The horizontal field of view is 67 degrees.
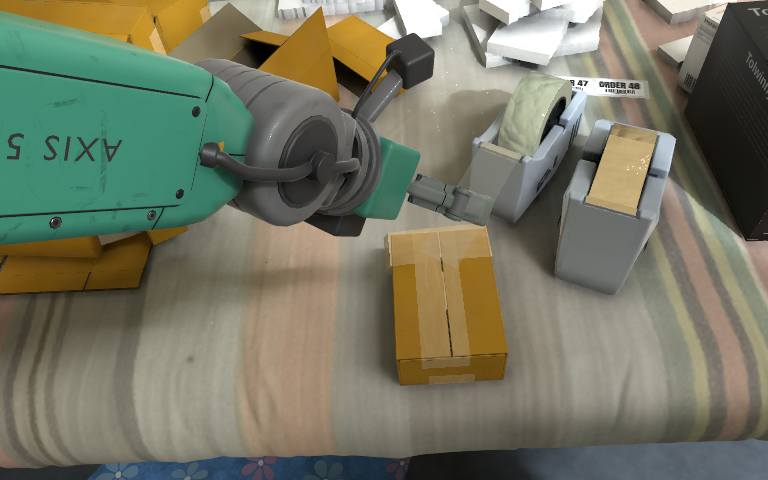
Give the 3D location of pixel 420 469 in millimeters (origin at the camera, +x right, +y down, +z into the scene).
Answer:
(69, 433, 1099)

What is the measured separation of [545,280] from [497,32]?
18.10 inches

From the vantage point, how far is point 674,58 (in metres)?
0.908

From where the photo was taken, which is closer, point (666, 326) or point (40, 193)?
point (40, 193)

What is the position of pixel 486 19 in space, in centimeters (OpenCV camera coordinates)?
(17.7, -38.0, 100.3)

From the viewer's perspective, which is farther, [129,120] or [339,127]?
[339,127]

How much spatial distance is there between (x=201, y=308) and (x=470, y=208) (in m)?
0.403

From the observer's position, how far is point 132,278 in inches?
28.91

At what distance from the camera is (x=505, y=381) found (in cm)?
62.1

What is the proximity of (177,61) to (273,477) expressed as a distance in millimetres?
1044

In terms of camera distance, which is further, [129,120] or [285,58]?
[285,58]

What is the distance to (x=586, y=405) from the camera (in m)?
0.615

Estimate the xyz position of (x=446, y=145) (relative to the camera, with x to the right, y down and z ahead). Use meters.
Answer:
(0.091, -0.137, 0.846)

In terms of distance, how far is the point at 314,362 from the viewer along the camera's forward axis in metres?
0.647

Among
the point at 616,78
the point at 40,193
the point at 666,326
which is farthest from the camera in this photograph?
the point at 616,78

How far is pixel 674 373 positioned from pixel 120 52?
1.996 ft

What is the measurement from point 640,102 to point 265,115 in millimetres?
763

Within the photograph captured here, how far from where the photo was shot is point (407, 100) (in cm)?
91.7

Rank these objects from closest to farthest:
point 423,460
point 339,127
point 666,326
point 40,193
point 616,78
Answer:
1. point 40,193
2. point 339,127
3. point 666,326
4. point 616,78
5. point 423,460

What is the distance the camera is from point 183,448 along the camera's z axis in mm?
653

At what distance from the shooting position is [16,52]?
163 millimetres

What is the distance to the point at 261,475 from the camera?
3.661 feet

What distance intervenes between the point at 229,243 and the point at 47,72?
60.4 cm
